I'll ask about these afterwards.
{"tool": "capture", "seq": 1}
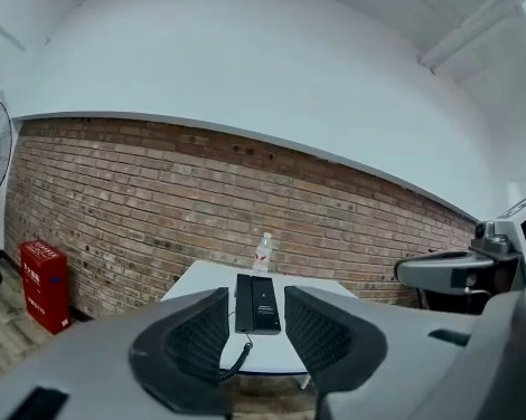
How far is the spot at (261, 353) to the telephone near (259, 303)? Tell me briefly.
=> Approximately 14.5 centimetres.
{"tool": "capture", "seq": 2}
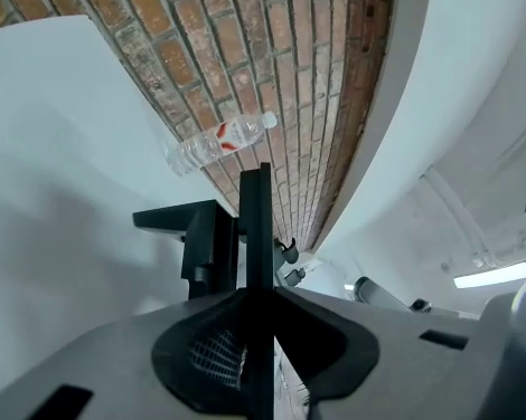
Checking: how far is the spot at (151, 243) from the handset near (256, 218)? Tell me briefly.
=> About 14.1 centimetres.
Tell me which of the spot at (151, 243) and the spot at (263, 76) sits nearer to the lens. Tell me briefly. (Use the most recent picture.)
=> The spot at (151, 243) is closer to the camera.
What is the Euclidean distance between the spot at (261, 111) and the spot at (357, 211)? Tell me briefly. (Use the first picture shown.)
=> About 80.0 centimetres apart.
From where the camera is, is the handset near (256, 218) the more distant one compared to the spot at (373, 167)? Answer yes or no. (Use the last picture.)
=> no
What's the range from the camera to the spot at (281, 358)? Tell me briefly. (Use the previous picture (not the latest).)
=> I'd estimate 31.0 centimetres.
